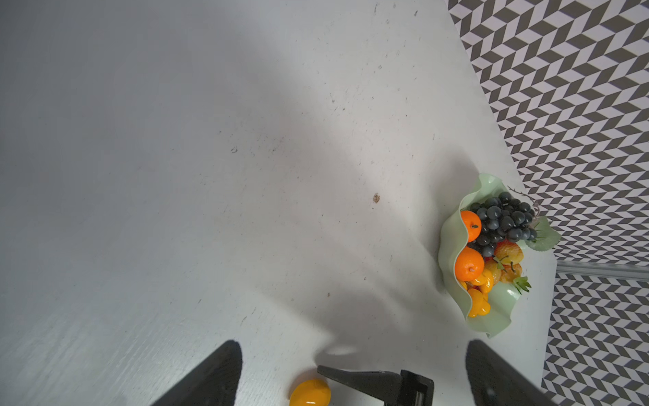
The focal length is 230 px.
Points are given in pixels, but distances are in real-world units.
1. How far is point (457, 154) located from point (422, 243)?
approx. 17.4 centimeters
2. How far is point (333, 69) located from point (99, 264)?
approx. 25.8 centimeters
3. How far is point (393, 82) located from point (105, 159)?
approx. 31.0 centimeters
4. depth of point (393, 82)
approx. 31.6 centimeters
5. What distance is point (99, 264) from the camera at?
approx. 15.5 centimeters
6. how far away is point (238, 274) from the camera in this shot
approx. 19.7 centimeters
